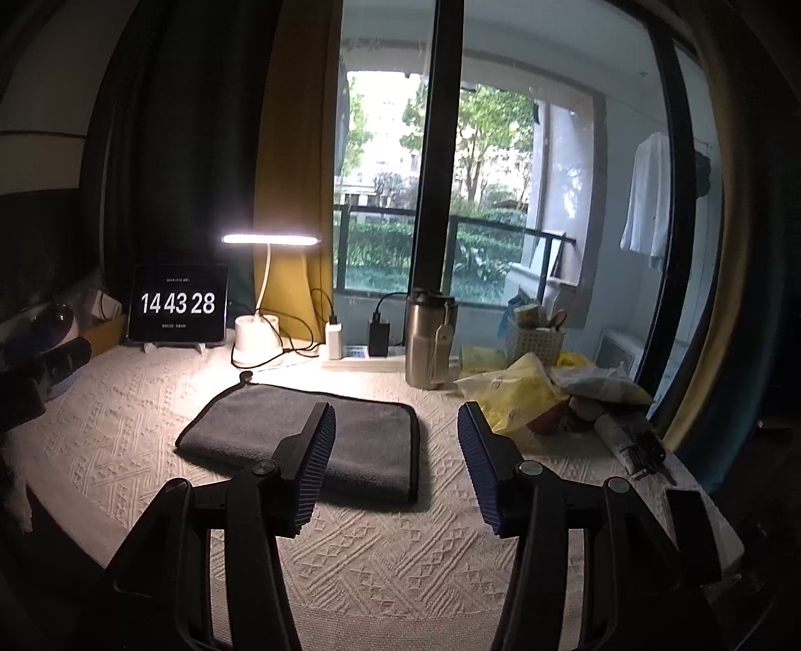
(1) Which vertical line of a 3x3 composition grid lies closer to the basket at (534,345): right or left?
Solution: Right
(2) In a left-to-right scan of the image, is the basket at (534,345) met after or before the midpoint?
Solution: After
